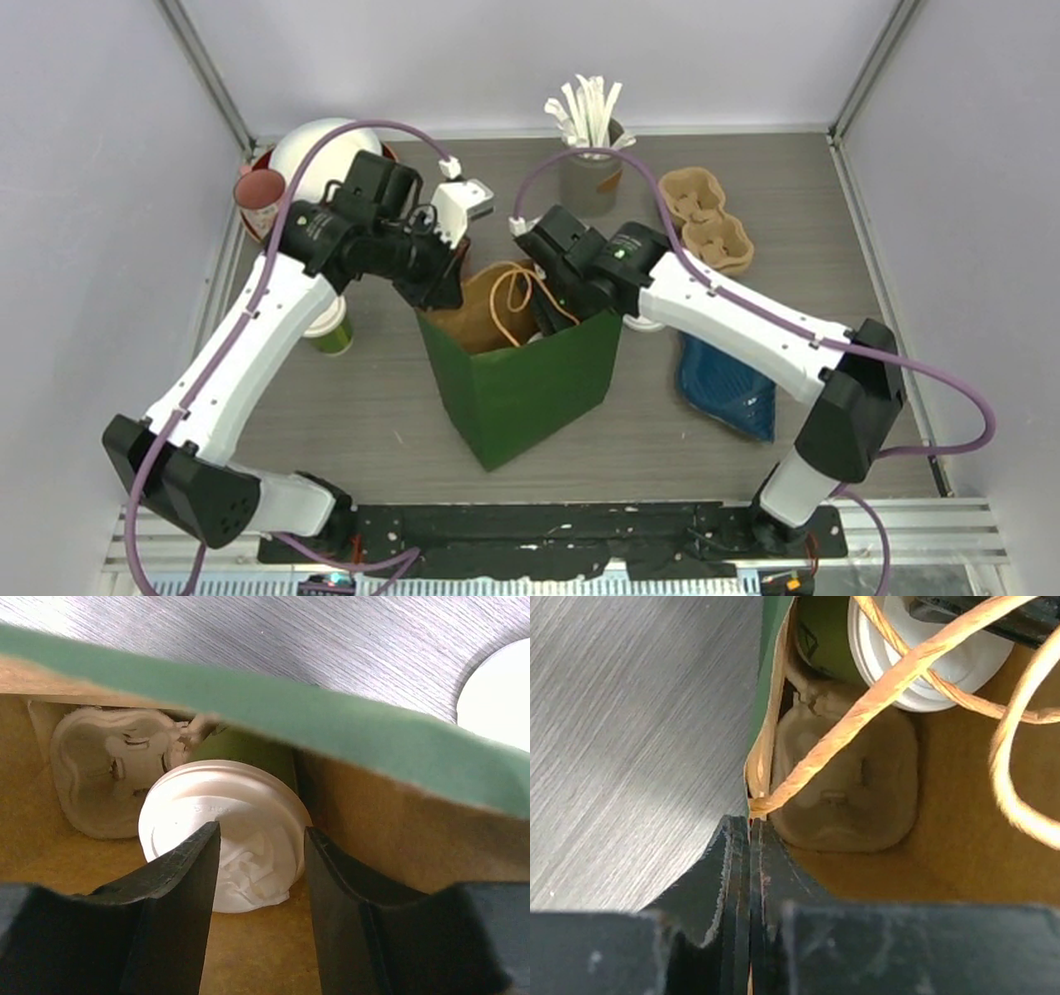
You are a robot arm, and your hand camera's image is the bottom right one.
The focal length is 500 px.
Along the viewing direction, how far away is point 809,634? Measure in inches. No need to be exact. About 12 in from the camera.
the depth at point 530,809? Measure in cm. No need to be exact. It's roughly 34 cm from the lens.
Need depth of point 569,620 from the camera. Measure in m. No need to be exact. Looks like 0.32 m.
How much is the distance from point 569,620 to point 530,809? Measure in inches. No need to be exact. Roughly 5 in in a straight line.
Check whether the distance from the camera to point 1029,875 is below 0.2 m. no
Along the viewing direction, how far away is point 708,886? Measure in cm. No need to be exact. Maybe 9 cm.
